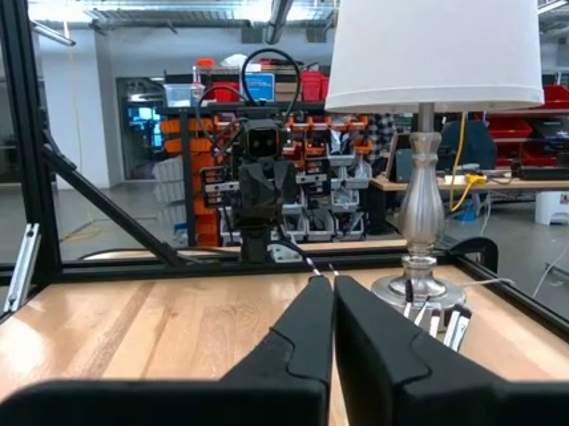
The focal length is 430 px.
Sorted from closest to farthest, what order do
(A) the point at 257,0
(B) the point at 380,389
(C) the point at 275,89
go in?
1. (B) the point at 380,389
2. (C) the point at 275,89
3. (A) the point at 257,0

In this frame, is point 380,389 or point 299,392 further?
point 380,389

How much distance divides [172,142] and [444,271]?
2.157 metres

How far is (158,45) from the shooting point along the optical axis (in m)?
5.228

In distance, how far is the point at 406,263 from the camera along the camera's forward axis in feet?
1.887

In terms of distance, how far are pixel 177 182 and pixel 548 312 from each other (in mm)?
2317

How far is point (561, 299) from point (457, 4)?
2648 mm

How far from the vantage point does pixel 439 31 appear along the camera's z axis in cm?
43.8

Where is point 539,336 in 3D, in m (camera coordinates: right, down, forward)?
(0.313, 0.152, 0.518)

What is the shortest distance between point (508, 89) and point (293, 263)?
44.2cm

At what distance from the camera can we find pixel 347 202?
2.316 m

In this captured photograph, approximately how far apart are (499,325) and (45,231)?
2.303 ft

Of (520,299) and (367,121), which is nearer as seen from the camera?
(520,299)

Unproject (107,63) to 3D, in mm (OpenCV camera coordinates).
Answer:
(-2153, -1822, 5199)

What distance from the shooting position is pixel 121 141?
536.4cm

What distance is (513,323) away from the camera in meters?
0.553

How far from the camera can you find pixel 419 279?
56.4 centimetres

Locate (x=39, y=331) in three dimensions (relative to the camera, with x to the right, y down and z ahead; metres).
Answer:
(-0.322, 0.155, 0.558)

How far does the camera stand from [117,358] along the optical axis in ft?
1.605

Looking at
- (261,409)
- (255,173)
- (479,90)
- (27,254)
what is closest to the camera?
(261,409)

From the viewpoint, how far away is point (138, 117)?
17.438 feet

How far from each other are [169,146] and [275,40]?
310.2cm
